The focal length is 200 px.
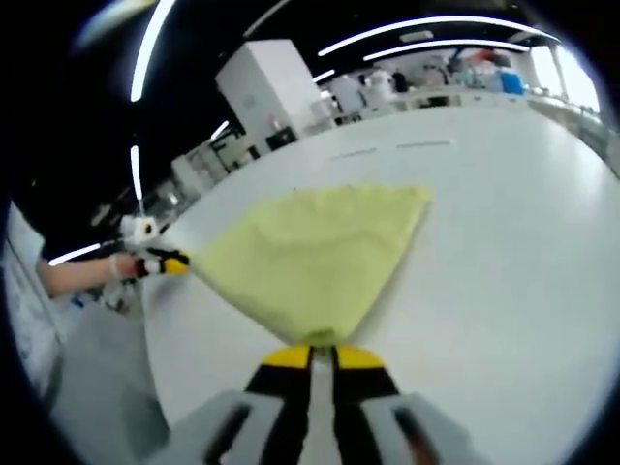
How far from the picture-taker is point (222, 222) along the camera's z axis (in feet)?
1.606

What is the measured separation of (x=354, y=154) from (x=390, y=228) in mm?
329

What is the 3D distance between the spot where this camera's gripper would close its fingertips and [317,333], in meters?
0.012

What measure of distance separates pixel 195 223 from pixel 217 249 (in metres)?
0.504

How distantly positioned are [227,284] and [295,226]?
11.8cm

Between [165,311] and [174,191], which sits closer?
[165,311]

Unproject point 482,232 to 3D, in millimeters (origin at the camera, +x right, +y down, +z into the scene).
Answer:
(140, -15, 131)

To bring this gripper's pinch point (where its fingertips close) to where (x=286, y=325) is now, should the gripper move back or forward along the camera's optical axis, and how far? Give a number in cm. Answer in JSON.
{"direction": "forward", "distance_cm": 2.1}

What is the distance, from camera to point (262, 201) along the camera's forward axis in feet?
1.420

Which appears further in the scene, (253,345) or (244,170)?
(244,170)

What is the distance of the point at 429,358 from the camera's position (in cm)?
9.1

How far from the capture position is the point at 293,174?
1.697 ft

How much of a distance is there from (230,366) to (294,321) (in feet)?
0.242

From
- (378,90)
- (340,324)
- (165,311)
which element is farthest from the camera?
(378,90)

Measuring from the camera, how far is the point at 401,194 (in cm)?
21.6

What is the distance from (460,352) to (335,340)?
0.257 feet

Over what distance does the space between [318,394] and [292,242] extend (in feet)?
0.552

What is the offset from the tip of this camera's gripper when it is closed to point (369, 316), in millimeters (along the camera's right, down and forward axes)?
(23, -10, 4)

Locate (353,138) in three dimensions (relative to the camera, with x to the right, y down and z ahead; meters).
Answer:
(0.114, -0.375, 0.597)

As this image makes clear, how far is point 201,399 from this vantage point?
0.122 m

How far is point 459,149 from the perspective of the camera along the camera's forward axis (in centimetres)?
25.5

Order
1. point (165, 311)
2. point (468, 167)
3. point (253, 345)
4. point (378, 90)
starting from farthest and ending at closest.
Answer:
point (378, 90), point (165, 311), point (468, 167), point (253, 345)

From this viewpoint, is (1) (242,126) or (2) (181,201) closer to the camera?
(1) (242,126)

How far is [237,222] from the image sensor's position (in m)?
0.404

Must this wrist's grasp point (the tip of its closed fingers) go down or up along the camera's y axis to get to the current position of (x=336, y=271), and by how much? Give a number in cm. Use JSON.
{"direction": "up", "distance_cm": 3.8}

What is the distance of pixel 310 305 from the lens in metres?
0.150

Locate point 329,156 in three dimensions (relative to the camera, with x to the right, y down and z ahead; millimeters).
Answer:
(29, -255, 509)
